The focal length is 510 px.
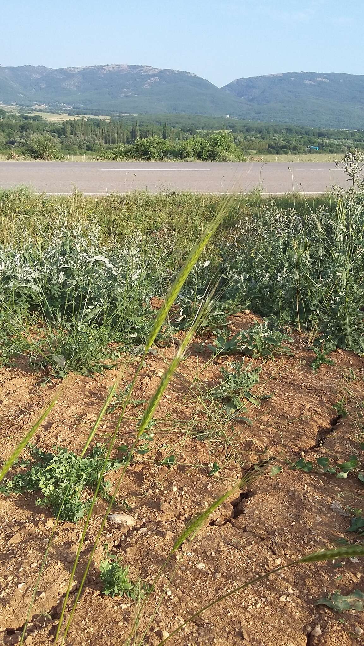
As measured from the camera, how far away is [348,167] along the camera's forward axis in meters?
4.44

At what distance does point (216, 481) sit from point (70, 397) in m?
1.09

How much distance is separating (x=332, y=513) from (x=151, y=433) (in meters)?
0.94

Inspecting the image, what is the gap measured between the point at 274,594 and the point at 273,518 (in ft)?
1.26

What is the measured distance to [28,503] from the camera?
2.32 meters

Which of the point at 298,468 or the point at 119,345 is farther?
the point at 119,345

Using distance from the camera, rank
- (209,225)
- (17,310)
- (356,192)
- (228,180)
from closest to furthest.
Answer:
(209,225)
(17,310)
(356,192)
(228,180)

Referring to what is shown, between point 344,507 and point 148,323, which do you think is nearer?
point 344,507

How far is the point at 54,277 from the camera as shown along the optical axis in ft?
13.0

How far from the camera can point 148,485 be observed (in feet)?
7.92

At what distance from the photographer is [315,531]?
2105 millimetres

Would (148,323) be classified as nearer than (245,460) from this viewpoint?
No

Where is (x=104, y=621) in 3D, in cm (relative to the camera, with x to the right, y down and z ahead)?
(-26, 101, 172)

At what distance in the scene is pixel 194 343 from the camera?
12.2ft

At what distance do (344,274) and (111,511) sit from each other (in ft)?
7.61

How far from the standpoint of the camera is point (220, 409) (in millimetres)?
2885

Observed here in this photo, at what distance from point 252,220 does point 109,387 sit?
4.17 m

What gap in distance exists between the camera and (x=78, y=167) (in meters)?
15.8

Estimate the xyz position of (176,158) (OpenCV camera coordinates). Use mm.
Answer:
(-220, -6555, 20312)

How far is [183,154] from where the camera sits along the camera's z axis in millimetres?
20516

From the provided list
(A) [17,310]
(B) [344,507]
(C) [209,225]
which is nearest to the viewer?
(C) [209,225]

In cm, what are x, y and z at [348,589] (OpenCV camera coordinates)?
(60, 97, 185)

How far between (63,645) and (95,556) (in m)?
0.58
